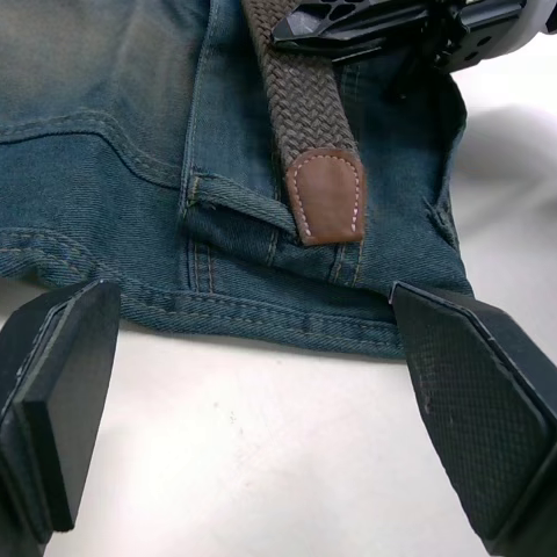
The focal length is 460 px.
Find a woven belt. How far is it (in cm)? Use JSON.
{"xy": [326, 185], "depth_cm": 16.8}
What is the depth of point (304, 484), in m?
0.155
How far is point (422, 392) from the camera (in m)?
0.089
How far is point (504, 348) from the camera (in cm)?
6.6
